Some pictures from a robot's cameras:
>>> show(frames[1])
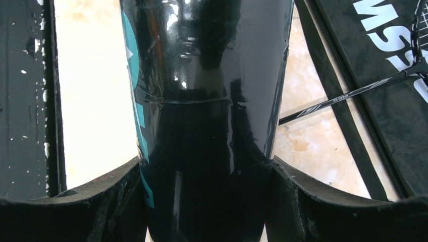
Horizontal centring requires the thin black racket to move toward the left.
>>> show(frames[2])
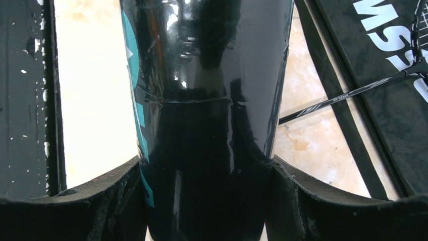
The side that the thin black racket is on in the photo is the right.
